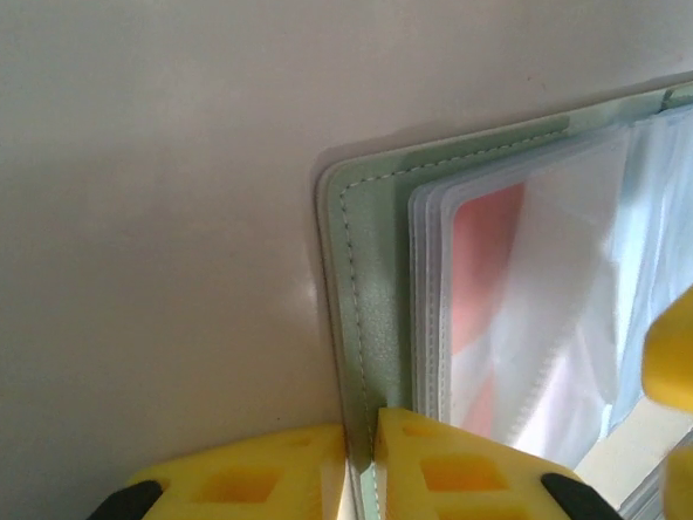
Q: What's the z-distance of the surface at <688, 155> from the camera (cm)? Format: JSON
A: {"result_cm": 12.8}
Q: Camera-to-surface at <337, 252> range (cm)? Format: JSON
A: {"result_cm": 6.8}
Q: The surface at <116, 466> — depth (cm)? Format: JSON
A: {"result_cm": 6.2}
